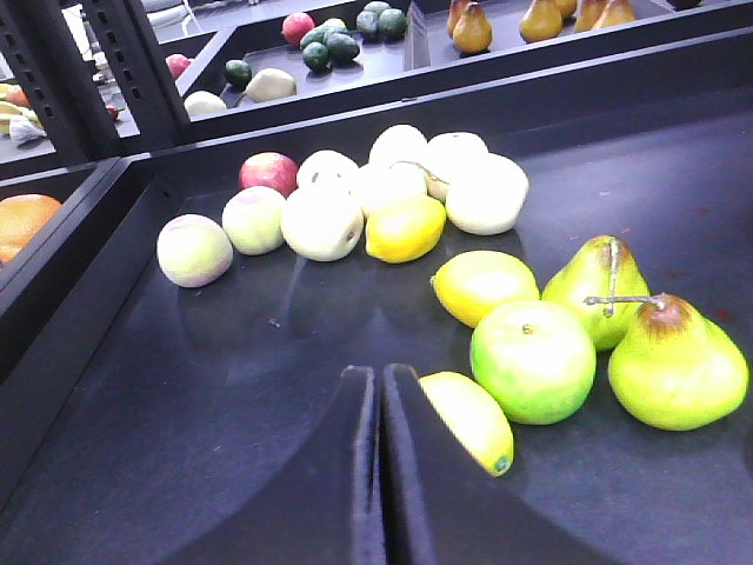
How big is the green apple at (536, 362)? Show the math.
Actual size ≈ 7.7 cm
Endpoints: (471, 362), (594, 362)
Size in pixels = 594 − 471 = 123 px
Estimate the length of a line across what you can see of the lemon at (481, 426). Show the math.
Actual size ≈ 7.0 cm
Endpoints: (437, 373), (511, 462)
Size in pixels = √((511 − 437)² + (462 − 373)²) = 116 px
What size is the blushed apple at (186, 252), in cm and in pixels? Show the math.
Actual size ≈ 7.4 cm
Endpoints: (160, 266), (225, 233)
Size in pixels = √((225 − 160)² + (266 − 233)²) = 73 px
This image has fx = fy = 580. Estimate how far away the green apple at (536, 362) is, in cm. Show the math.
Distance from the camera = focal length × actual size / size in pixels = 580 × 7.7 / 123 = 36.3 cm
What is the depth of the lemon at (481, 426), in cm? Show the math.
Distance from the camera = focal length × actual size / size in pixels = 580 × 7.0 / 116 = 35.0 cm
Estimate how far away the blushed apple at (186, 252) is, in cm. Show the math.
Distance from the camera = focal length × actual size / size in pixels = 580 × 7.4 / 73 = 58.8 cm
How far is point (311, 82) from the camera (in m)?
1.198
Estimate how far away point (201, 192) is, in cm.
84.3
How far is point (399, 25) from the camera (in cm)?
132.0
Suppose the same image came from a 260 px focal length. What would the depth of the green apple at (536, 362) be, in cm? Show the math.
Distance from the camera = focal length × actual size / size in pixels = 260 × 7.7 / 123 = 16.3 cm
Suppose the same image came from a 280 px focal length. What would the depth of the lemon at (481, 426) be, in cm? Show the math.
Distance from the camera = focal length × actual size / size in pixels = 280 × 7.0 / 116 = 16.9 cm
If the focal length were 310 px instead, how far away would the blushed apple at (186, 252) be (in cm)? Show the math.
Distance from the camera = focal length × actual size / size in pixels = 310 × 7.4 / 73 = 31.4 cm
